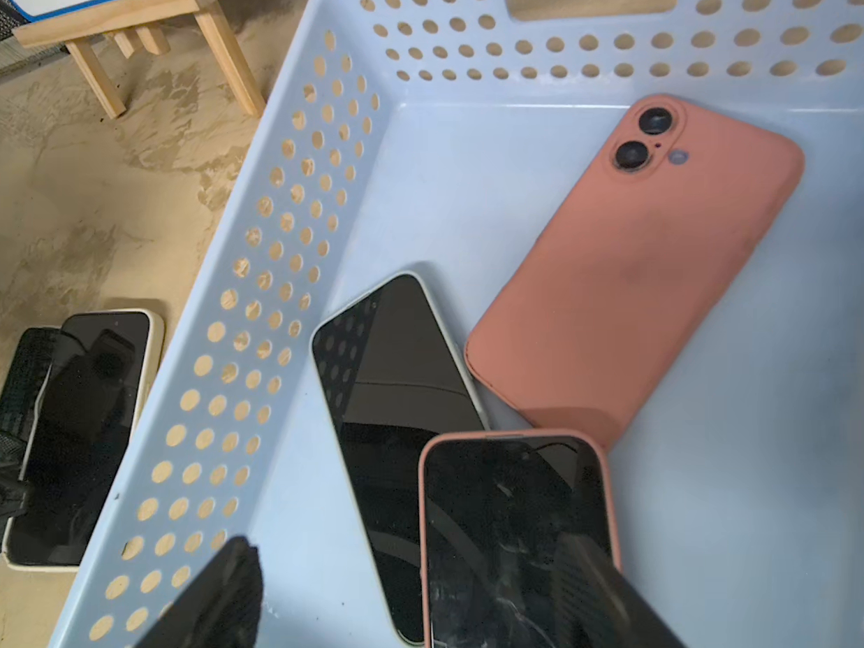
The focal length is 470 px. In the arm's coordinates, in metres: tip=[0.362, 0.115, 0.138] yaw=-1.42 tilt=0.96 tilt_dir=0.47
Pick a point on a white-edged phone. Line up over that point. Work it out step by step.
White-edged phone: pixel (397, 420)
Going straight down, the gripper lands at: (518, 550)
Error right in the picture ≈ -0.054 m
Error up in the picture ≈ 0.052 m
Picture right, in the arm's axes = (cos(yaw), sin(yaw)) = (cos(-1.42), sin(-1.42)) = (0.150, -0.989)
Picture up, in the arm's axes = (-sin(yaw), cos(yaw)) = (0.989, 0.150)
Move = error right × picture right + error up × picture up = -0.054 × (0.150, -0.989) + 0.052 × (0.989, 0.150) = (0.043, 0.061) m
Goal = tip + move = (0.362, 0.115) + (0.043, 0.061) = (0.405, 0.176) m
Distance to move = √(0.043² + 0.061²) = 0.075 m
Lined up before the move (within 0.02 m)? 0.075 ≥ 0.02, so no
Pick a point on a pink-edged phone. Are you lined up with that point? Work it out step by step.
Pink-edged phone: pixel (513, 521)
Going straight down, the gripper lands at: (518, 550)
Error right in the picture ≈ -0.002 m
Error up in the picture ≈ 0.009 m
Picture right, in the arm's axes = (cos(yaw), sin(yaw)) = (cos(-1.42), sin(-1.42)) = (0.150, -0.989)
Picture up, in the arm's axes = (-sin(yaw), cos(yaw)) = (0.989, 0.150)
Move = error right × picture right + error up × picture up = -0.002 × (0.150, -0.989) + 0.009 × (0.989, 0.150) = (0.009, 0.003) m
Goal = tip + move = (0.362, 0.115) + (0.009, 0.003) = (0.371, 0.118) m
Distance to move = √(0.009² + 0.003²) = 0.009 m
Lined up (within 0.02 m)? 0.009 < 0.02, so yes
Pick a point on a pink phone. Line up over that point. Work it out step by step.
Pink phone: pixel (636, 268)
Going straight down, the gripper lands at: (518, 550)
Error right in the picture ≈ 0.060 m
Error up in the picture ≈ 0.103 m
Picture right, in the arm's axes = (cos(yaw), sin(yaw)) = (cos(-1.42), sin(-1.42)) = (0.150, -0.989)
Picture up, in the arm's axes = (-sin(yaw), cos(yaw)) = (0.989, 0.150)
Move = error right × picture right + error up × picture up = 0.060 × (0.150, -0.989) + 0.103 × (0.989, 0.150) = (0.111, -0.044) m
Goal = tip + move = (0.362, 0.115) + (0.111, -0.044) = (0.473, 0.071) m
Distance to move = √(0.111² + (-0.044)²) = 0.119 m
Lined up before the move (within 0.02 m)? 0.119 ≥ 0.02, so no
